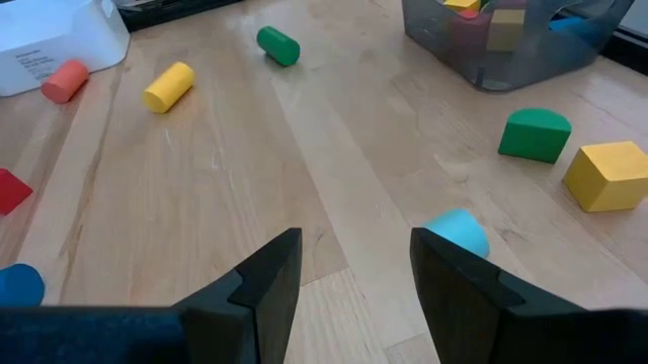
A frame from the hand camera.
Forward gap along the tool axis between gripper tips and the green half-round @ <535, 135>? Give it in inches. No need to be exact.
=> 5in or so.
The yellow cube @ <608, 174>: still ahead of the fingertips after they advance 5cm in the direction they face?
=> yes
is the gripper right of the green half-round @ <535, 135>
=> no
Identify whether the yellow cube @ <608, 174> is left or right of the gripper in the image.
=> Easy: right.
